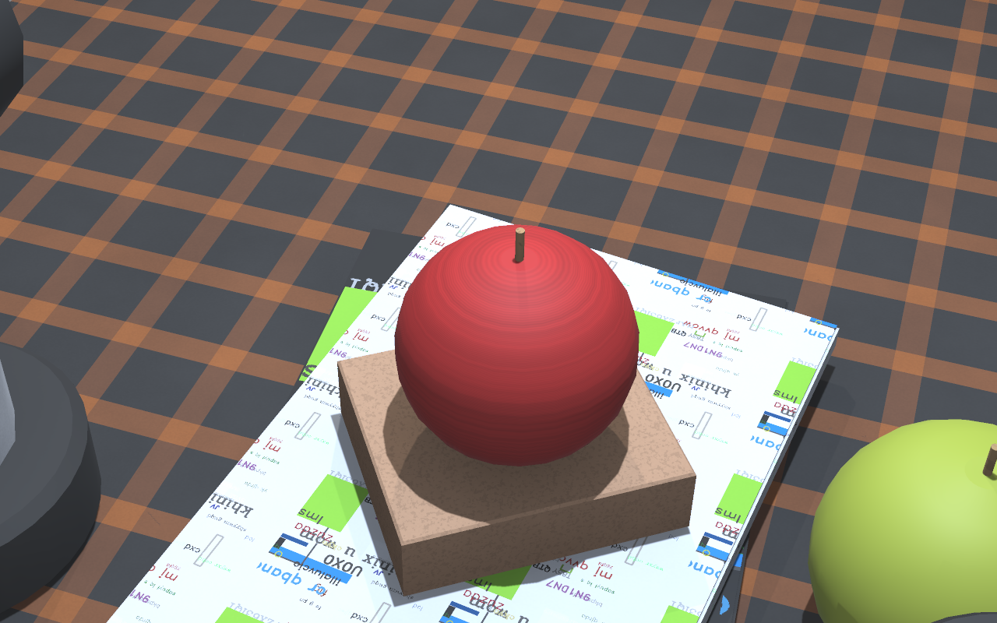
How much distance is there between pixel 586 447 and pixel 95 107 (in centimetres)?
31.7

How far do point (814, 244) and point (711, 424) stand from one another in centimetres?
13.2

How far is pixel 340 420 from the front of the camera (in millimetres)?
506

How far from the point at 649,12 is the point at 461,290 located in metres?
0.351

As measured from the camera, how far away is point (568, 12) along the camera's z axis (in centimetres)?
73.6

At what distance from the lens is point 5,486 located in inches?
18.28

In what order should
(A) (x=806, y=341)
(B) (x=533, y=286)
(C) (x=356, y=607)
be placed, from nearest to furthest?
(B) (x=533, y=286)
(C) (x=356, y=607)
(A) (x=806, y=341)

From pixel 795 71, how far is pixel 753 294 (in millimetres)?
171

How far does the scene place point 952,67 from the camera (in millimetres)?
705

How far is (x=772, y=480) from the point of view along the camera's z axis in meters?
0.502

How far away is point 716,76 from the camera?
0.697m

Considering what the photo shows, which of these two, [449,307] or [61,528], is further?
[61,528]

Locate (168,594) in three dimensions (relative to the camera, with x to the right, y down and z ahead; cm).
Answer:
(-9.7, 8.3, 45.3)

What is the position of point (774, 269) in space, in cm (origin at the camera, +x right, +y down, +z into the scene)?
(10.7, -1.6, 59.8)

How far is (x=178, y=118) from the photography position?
0.667 metres

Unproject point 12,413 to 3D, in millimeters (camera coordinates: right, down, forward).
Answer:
(-151, 32, 481)

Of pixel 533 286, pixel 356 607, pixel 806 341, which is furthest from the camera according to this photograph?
pixel 806 341

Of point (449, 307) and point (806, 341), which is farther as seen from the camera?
point (806, 341)

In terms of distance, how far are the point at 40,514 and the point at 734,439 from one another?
218 millimetres

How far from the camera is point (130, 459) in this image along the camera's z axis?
1.707 feet

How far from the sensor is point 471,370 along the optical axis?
1.372 ft

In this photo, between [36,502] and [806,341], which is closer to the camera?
[36,502]

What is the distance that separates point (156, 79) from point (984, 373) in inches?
14.75
